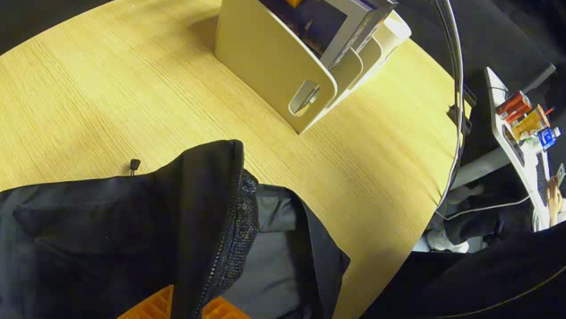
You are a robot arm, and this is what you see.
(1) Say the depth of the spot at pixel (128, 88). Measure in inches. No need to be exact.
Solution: 15
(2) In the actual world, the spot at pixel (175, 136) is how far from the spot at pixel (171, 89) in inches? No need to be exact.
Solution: 4
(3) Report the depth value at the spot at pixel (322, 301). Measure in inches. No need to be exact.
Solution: 13
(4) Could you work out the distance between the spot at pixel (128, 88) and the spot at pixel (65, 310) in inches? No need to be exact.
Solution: 15
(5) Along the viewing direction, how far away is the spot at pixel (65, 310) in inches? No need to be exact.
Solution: 8
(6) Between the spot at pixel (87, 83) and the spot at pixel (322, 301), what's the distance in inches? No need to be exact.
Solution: 20
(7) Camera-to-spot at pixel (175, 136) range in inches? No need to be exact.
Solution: 15
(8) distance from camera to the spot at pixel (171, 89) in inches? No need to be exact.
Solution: 16
